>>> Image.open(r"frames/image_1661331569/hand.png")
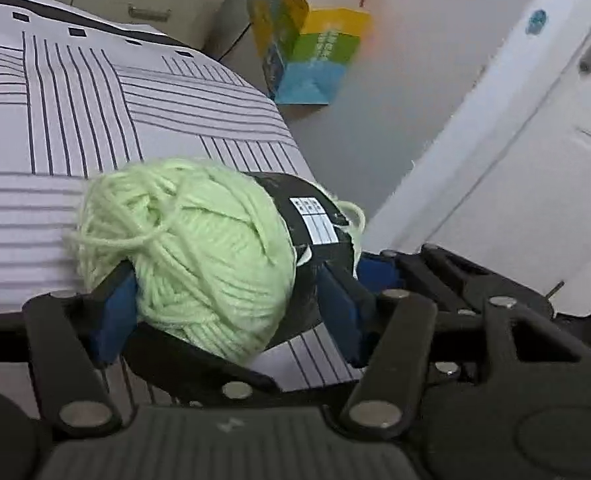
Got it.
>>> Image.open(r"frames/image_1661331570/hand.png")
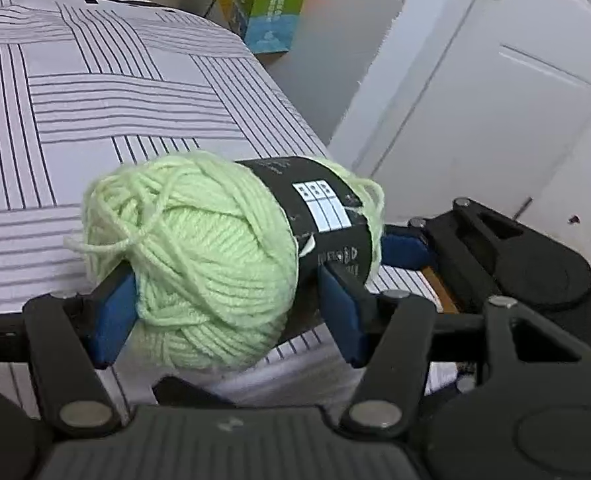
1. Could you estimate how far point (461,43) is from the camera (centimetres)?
82.1 cm.
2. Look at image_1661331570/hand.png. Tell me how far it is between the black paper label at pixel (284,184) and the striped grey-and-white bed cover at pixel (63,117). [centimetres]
25.8 cm.
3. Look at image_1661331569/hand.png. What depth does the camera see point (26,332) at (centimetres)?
8.6 cm.
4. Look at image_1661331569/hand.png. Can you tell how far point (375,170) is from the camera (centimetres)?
72.3 cm.
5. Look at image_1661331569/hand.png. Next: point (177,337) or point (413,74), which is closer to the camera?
Point (177,337).
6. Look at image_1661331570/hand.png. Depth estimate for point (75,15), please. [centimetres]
45.6 cm.
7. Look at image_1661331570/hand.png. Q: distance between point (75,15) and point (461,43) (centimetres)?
66.9 cm.
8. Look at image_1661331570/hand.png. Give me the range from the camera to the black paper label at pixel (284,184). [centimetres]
16.5 cm.
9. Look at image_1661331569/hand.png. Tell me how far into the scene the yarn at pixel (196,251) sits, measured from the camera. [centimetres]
13.1 cm.
